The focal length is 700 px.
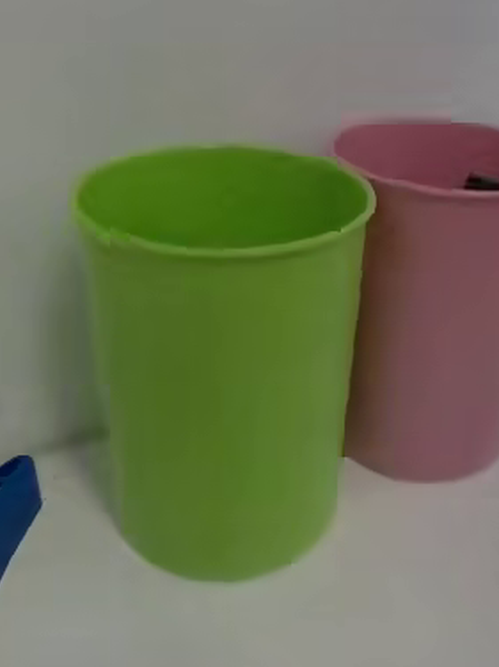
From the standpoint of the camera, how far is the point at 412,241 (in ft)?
1.36

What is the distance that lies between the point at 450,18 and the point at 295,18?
0.13 metres

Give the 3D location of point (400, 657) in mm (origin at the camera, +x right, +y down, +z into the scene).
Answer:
(84, 179, 395)

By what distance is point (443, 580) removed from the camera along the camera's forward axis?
17.27 inches

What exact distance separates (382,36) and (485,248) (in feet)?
0.62

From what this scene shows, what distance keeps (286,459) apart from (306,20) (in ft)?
0.95

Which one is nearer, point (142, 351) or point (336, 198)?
point (142, 351)

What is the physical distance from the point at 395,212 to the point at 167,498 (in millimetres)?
212

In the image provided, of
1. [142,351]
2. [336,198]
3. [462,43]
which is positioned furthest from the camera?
[462,43]

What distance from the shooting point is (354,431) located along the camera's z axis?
0.52 m

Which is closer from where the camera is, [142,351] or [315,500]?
[142,351]

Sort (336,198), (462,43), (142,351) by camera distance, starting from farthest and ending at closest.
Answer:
(462,43) > (336,198) > (142,351)

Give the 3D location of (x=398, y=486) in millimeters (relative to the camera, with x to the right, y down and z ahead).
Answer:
(109, 110, 510)

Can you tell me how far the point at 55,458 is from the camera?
54.1cm

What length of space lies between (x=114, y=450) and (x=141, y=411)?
0.06m

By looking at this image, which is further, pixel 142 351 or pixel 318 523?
pixel 318 523

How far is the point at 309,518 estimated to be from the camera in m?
0.44

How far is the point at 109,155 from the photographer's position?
448 mm

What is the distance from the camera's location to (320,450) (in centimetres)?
41.5

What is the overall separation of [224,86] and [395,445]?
0.28 m

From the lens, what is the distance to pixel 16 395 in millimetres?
507

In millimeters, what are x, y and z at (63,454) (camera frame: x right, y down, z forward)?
(-139, 89, 545)

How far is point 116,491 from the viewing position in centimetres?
45.7
